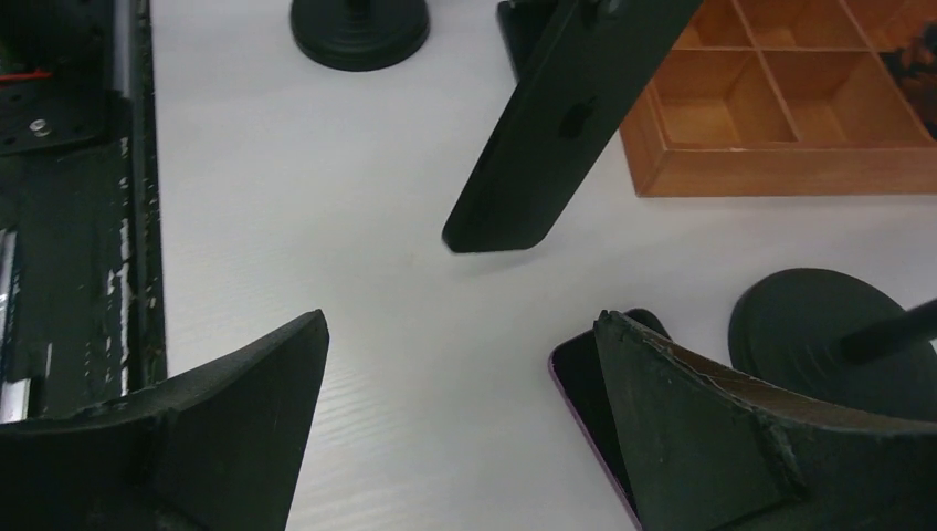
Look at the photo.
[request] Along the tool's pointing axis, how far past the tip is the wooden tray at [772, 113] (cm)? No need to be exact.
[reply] Roughly 20 cm ahead of the tips.
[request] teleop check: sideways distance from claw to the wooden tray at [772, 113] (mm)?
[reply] Approximately 204 mm right.
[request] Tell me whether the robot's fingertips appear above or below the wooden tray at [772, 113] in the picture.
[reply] In the picture, the robot's fingertips are below the wooden tray at [772, 113].
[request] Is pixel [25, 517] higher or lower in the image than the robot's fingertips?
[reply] In the image, pixel [25, 517] appears lower than the robot's fingertips.
